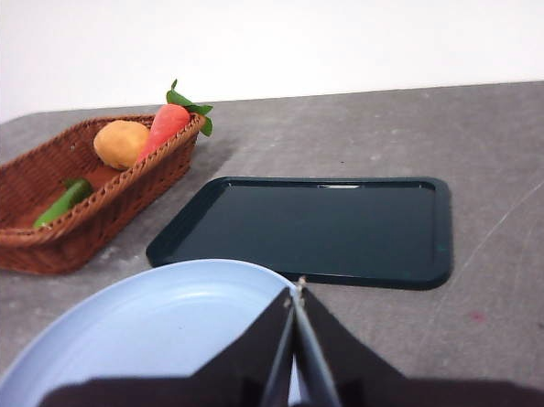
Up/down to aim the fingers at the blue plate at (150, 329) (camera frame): down
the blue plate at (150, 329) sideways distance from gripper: left 4.2 inches
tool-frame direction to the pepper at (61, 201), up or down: down
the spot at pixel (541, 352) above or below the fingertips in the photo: below
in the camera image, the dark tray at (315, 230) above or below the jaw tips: above
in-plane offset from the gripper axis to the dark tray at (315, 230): right 0.8 inches, down 2.9 inches
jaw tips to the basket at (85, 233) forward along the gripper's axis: 8.8 inches
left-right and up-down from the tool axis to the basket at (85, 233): left 7.3 inches, down 2.9 inches
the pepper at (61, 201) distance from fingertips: 14.2 inches
